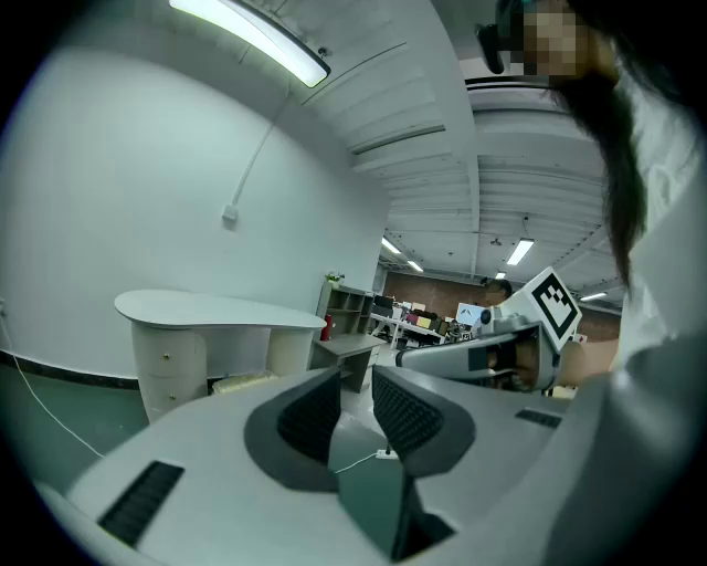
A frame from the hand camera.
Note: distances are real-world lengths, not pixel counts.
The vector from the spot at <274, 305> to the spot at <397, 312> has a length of 3.1 metres.
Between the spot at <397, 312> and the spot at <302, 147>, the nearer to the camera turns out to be the spot at <302, 147>.
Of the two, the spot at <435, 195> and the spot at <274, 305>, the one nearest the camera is the spot at <274, 305>.
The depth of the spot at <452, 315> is 4.7 metres.
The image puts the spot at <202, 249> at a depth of 0.8 metres.
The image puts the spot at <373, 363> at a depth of 1.9 metres.
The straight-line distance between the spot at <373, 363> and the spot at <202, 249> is 2.0 metres.
